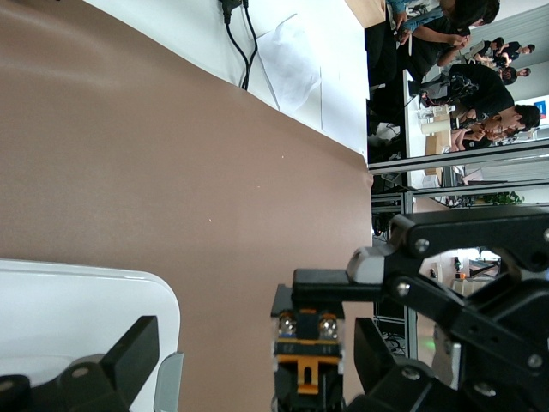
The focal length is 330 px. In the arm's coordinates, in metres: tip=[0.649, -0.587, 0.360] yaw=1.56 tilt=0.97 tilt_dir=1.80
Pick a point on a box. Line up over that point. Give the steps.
Box: pixel (69, 318)
Going straight down, the gripper lands at: (256, 335)
Gap right in the picture: about 0.000 m
Gap up in the picture: about -0.015 m (measured in the arm's xy plane; from this camera angle, the point appears above the landing spot)
Picture right, in the arm's axes = (cos(yaw), sin(yaw)) = (cos(1.56), sin(1.56)) = (0.011, 1.000)
Picture up, in the arm's axes = (-sin(yaw), cos(yaw)) = (-1.000, 0.011)
Move = gap right * picture right + gap up * picture up = 0.000 * (0.011, 1.000) + (-0.015) * (-1.000, 0.011) = (0.015, 0.000) m
Target = tip + move = (0.649, -0.587) + (0.015, 0.000) = (0.664, -0.587) m
Distance to move = sqrt(0.015^2 + 0.000^2) = 0.015 m
Lined up already (within 0.02 m)? 0.015 < 0.02, so yes
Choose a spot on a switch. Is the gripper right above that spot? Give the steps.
Switch: pixel (306, 360)
Going straight down, the gripper lands at: (256, 335)
Gap right in the picture: about 0.005 m
Gap up in the picture: about -0.009 m
Picture right, in the arm's axes = (cos(yaw), sin(yaw)) = (cos(1.56), sin(1.56)) = (0.011, 1.000)
Picture up, in the arm's axes = (-sin(yaw), cos(yaw)) = (-1.000, 0.011)
Move = gap right * picture right + gap up * picture up = 0.005 * (0.011, 1.000) + (-0.009) * (-1.000, 0.011) = (0.009, 0.005) m
Target = tip + move = (0.649, -0.587) + (0.009, 0.005) = (0.658, -0.582) m
Distance to move = sqrt(0.009^2 + 0.005^2) = 0.010 m
Lined up (within 0.02 m)? 0.010 < 0.02, so yes
